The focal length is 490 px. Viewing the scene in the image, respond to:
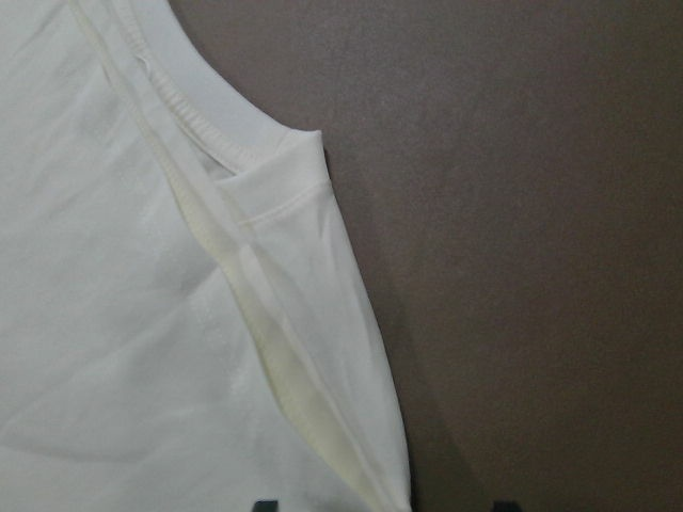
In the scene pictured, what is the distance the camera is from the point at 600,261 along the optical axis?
164mm

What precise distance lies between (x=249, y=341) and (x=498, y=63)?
5.62 inches

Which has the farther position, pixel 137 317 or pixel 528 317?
pixel 137 317

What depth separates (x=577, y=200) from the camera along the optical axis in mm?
171

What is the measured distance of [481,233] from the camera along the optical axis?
175 millimetres

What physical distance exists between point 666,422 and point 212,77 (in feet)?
0.698

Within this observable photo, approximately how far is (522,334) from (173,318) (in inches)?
4.95

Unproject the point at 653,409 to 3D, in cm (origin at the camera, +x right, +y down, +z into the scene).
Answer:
(9.4, 4.7, 14.9)

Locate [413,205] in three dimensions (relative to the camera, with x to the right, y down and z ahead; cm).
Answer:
(2.6, -1.8, 18.3)

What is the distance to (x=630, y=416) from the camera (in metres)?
0.150

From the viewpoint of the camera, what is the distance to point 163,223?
0.199 metres

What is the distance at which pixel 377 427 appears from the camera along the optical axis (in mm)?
163

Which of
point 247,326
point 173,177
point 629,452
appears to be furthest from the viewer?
point 173,177

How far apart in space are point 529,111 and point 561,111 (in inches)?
0.44

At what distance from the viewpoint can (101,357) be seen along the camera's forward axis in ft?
0.621

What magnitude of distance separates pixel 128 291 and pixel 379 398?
0.107 m

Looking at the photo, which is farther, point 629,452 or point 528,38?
point 528,38

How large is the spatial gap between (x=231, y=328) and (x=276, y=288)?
0.073 feet

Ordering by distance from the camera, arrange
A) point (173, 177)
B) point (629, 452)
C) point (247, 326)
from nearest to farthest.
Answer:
point (629, 452), point (247, 326), point (173, 177)

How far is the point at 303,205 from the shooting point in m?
0.189

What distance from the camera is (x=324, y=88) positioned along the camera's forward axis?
20.5 centimetres

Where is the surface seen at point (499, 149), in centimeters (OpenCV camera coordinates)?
(5.8, -3.9, 18.2)

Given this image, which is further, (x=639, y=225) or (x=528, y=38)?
(x=528, y=38)
